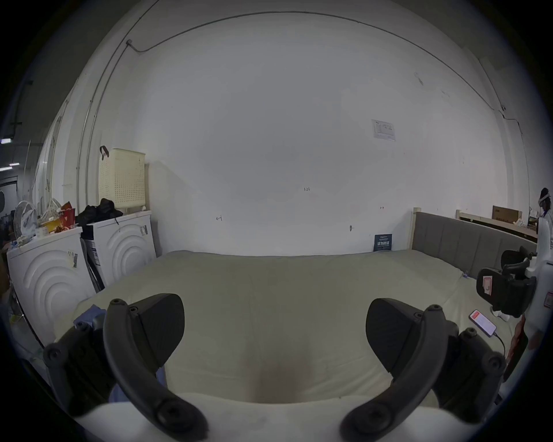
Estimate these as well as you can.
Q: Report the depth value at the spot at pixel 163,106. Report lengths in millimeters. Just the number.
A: 1021
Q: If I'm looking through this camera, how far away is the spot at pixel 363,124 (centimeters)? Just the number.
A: 100.4
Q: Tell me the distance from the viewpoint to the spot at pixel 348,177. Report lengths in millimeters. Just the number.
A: 1080
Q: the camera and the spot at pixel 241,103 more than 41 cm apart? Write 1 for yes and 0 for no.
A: 1
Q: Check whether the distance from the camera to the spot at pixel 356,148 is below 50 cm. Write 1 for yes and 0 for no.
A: 0
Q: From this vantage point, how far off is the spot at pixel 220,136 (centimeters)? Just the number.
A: 106.6
